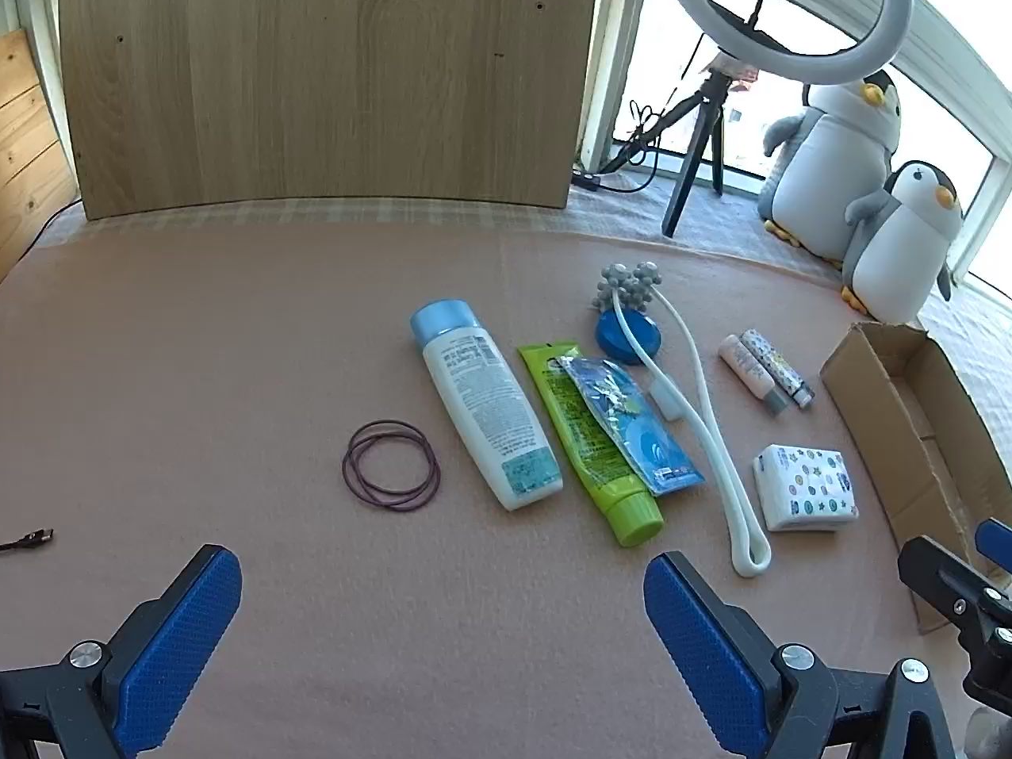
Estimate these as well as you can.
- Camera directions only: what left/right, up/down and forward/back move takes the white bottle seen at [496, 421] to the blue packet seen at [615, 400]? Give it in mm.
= 77 right, 12 up and 20 forward
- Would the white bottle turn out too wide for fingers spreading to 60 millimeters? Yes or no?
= No.
